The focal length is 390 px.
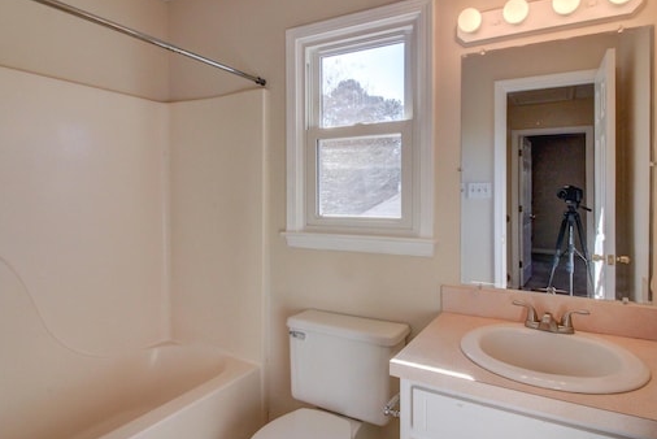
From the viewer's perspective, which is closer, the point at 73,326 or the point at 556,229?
the point at 556,229

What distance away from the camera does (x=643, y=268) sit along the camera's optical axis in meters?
1.27

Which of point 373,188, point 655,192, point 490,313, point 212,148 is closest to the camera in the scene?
point 655,192

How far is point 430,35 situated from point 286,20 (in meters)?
0.80

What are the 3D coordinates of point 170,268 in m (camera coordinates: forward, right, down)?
(2.45, -0.98, 0.30)

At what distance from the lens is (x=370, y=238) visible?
1758mm

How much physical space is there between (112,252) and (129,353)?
0.59 m

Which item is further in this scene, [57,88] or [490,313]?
[57,88]

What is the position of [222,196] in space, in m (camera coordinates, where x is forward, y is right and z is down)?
(2.20, -0.59, -0.13)

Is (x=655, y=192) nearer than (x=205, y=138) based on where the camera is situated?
Yes

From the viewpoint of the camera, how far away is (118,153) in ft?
7.22

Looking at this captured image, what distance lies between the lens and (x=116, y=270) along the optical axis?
2.21 m

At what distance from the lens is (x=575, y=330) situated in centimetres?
134

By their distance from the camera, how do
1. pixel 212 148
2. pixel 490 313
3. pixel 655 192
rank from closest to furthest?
pixel 655 192, pixel 490 313, pixel 212 148

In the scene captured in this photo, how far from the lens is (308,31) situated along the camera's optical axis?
6.27 ft

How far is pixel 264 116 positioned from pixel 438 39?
37.0 inches

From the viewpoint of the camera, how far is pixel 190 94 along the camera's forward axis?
2408mm

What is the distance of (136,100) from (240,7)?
2.61 feet

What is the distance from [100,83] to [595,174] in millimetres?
2416

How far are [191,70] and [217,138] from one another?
1.75ft

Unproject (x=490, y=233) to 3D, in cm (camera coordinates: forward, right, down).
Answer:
(155, 67, 6)

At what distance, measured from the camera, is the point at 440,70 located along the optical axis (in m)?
1.59

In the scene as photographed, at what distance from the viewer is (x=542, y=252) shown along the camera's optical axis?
145 centimetres
